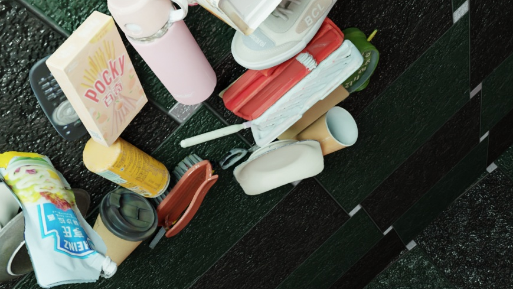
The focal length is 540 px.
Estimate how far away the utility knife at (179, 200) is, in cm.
98.1
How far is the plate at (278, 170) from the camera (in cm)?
100.1
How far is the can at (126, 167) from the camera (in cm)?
76.9
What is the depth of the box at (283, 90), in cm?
79.4
